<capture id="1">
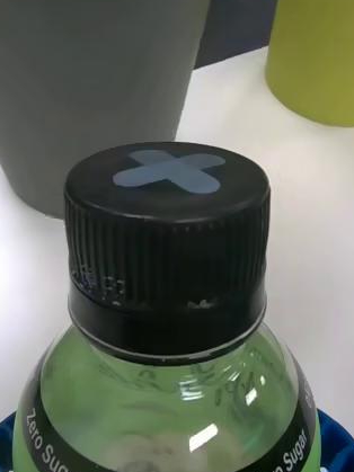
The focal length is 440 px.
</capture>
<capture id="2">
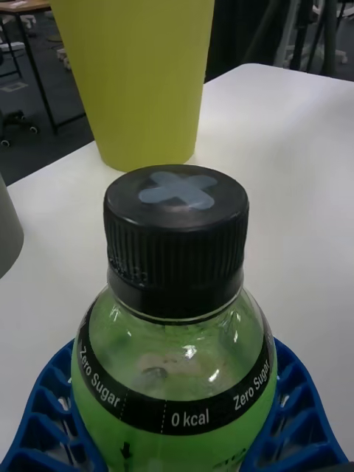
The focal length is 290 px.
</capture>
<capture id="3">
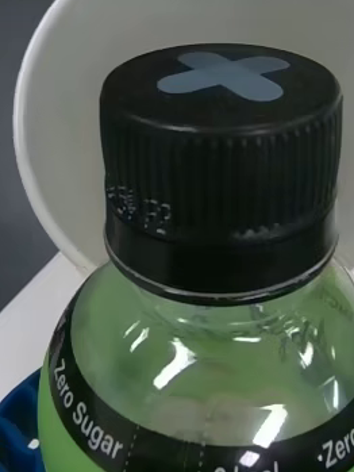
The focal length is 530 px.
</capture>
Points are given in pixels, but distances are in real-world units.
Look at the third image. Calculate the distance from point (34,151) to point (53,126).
Best guess: 3.0 cm.
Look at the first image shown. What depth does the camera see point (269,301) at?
Close to 36.9 cm.
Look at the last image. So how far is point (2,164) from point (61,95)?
Roughly 102.5 cm.
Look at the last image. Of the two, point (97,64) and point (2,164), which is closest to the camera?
Should be point (97,64).
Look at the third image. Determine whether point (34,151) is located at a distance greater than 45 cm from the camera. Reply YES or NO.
NO
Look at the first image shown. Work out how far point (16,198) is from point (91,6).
Close to 22.2 cm.
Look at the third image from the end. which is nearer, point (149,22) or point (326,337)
Point (149,22).
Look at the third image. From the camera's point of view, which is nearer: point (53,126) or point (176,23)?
It looks like point (53,126) is nearer.
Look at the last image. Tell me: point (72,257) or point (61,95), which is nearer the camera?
Pretty sure it's point (72,257).
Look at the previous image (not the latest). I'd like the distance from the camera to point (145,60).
Roughly 31.6 cm.
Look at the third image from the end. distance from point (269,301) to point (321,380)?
Best guess: 7.3 cm.
